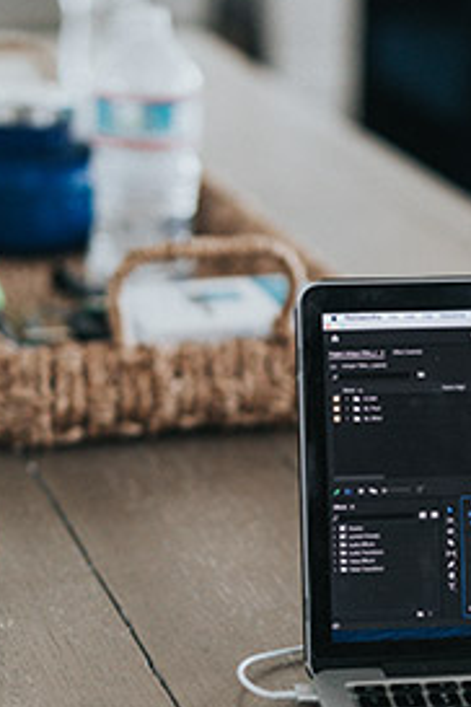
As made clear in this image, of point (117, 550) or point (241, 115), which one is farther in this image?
point (241, 115)

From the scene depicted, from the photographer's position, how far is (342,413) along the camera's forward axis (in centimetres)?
99

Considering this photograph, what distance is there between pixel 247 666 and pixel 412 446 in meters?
0.17

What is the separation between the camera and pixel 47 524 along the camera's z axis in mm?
1222

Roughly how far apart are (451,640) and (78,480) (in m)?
0.41

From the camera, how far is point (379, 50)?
4323 mm

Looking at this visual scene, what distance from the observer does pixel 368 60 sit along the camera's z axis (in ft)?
14.3

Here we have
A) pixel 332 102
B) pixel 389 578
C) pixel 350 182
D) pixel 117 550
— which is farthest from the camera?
pixel 332 102

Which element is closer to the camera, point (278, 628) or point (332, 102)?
point (278, 628)

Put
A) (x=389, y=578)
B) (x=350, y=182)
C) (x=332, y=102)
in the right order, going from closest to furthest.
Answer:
(x=389, y=578) < (x=350, y=182) < (x=332, y=102)

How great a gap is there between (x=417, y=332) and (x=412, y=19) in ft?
11.6

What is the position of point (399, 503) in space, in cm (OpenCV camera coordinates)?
(9, 9, 98)

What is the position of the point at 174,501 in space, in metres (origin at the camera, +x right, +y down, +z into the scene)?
(-0.04, 0.11, 1.27)

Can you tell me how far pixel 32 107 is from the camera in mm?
1739

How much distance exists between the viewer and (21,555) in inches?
46.1

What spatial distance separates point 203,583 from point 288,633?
0.10 metres

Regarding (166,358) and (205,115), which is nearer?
(166,358)

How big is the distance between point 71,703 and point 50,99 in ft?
3.33

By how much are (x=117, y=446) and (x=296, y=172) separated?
33.4 inches

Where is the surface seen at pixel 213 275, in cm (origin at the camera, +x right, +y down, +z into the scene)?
(-2, -8, 171)

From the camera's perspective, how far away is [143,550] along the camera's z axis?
119 cm

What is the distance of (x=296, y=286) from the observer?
55.3 inches

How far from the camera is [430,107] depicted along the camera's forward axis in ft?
13.2
